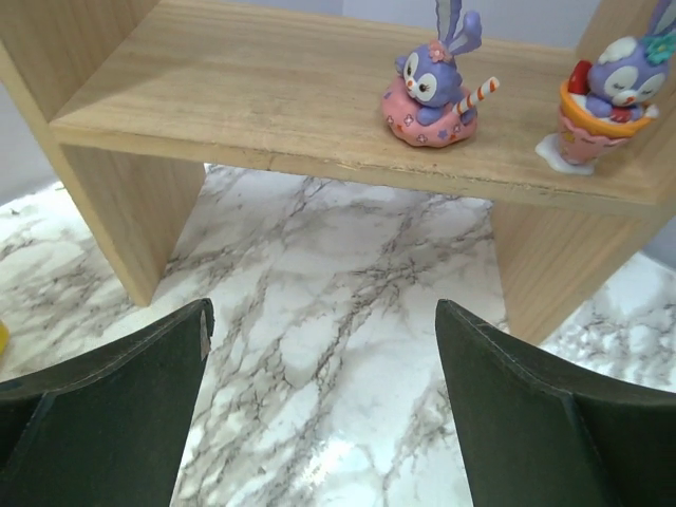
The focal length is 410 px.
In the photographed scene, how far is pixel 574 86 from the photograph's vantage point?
228 mm

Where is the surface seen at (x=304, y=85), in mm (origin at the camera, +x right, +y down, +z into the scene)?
(-26, -124, 295)

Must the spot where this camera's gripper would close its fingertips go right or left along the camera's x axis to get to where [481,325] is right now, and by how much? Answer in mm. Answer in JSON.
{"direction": "right", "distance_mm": 45}

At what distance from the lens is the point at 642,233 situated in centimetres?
26.8

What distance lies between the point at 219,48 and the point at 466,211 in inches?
13.99

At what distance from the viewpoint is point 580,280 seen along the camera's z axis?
0.322 metres

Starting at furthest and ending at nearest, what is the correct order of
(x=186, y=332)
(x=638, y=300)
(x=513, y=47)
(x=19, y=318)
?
(x=638, y=300), (x=19, y=318), (x=513, y=47), (x=186, y=332)

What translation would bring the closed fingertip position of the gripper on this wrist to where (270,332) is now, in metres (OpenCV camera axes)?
(-0.063, 0.054, 0.262)

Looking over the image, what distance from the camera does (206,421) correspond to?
13.95 inches

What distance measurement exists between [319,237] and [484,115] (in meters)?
0.249

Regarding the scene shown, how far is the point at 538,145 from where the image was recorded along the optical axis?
27.2 cm

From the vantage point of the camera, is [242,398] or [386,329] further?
[386,329]

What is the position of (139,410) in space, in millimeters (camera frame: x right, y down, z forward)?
(-48, 36, 97)

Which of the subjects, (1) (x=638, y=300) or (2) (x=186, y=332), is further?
(1) (x=638, y=300)

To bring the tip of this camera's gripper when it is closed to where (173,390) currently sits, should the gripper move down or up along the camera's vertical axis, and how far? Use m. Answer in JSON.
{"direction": "down", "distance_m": 0.018}

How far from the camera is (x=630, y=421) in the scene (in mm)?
50

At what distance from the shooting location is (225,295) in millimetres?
432

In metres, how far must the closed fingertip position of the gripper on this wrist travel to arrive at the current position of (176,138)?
0.162

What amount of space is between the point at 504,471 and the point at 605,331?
1.442 feet

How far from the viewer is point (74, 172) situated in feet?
0.910

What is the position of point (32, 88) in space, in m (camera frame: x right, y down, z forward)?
(-0.176, -0.097, 0.233)

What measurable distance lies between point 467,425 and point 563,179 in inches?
7.85

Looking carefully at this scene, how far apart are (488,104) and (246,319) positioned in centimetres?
29.2

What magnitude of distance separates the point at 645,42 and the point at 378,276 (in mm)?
310

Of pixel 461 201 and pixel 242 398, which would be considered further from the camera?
pixel 461 201

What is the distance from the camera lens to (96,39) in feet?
0.921

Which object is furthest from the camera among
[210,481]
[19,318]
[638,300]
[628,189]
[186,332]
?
[638,300]
